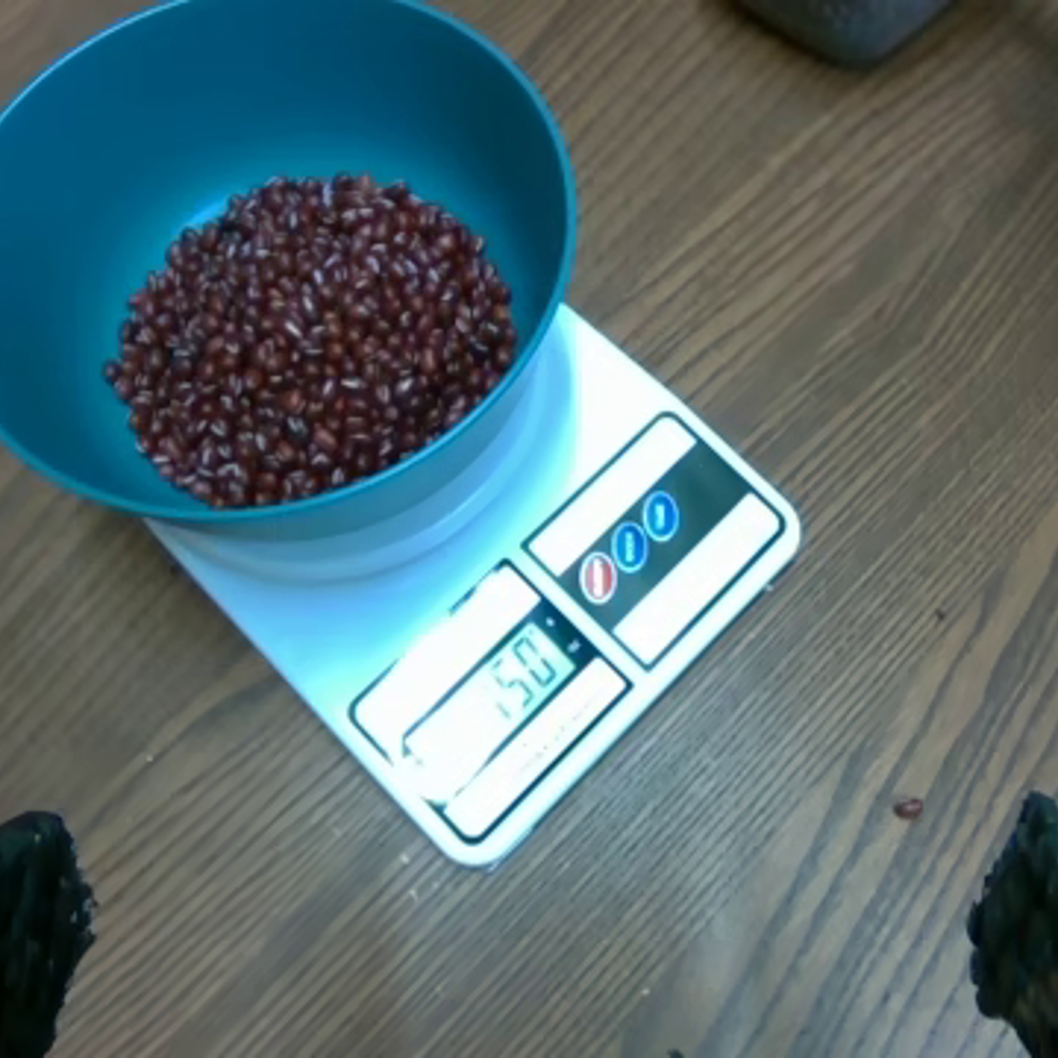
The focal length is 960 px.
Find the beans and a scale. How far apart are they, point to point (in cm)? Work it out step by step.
Beans: pixel (315, 327), depth ≈ 28.0 cm
Scale: pixel (695, 559), depth ≈ 30.2 cm
Gap in the image plane ≈ 13.3 cm
Depth gap = 30.2 − 28.0 = 2.2 cm
Total distance = √(gap in the image plane² + depth gap²) = √(13.3² + 2.2²) = 13.5 cm
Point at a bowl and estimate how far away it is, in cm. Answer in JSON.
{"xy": [51, 207], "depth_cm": 27.9}
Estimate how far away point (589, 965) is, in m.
0.276
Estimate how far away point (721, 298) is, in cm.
35.5
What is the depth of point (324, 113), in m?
0.306
